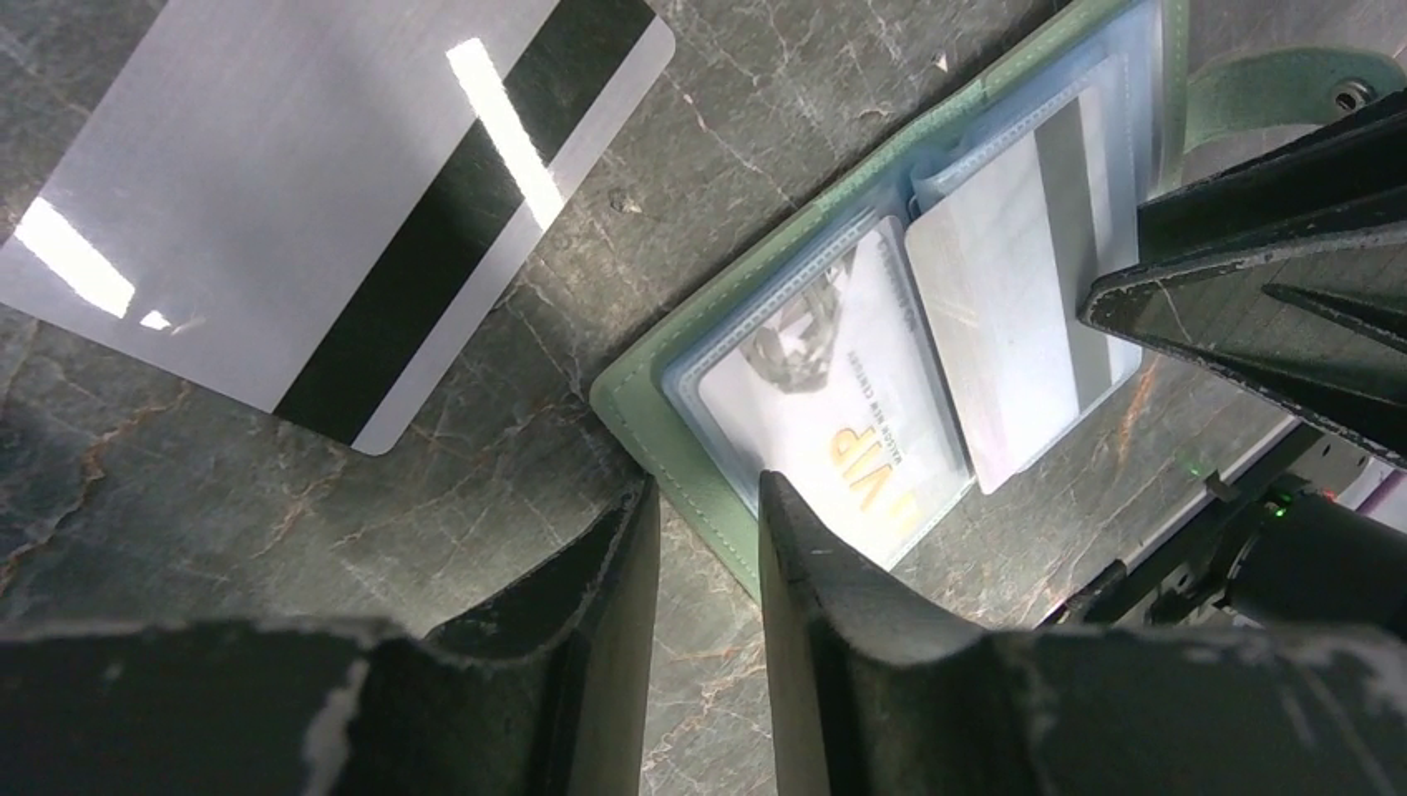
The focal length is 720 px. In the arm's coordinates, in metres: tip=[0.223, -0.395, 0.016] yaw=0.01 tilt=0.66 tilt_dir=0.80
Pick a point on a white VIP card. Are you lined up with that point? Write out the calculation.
White VIP card: at (818, 405)
Where the gripper would land if lowered straight down: (701, 486)
Gap right in the picture ≈ 0.024 m
Gap up in the picture ≈ 0.015 m
Picture right, in the arm's axes = (cos(yaw), sin(yaw)) = (cos(0.01), sin(0.01)) = (1.000, 0.010)
Picture up, in the arm's axes = (-sin(yaw), cos(yaw)) = (-0.010, 1.000)
Move = gap right * picture right + gap up * picture up = 0.024 * (1.000, 0.010) + 0.015 * (-0.010, 1.000) = (0.024, 0.015) m
Target = tip + move = (0.223, -0.395) + (0.024, 0.015) = (0.247, -0.380) m
Distance to move = sqrt(0.024^2 + 0.015^2) = 0.028 m
Lined up (within 0.02 m)? 0.028 >= 0.02, so no
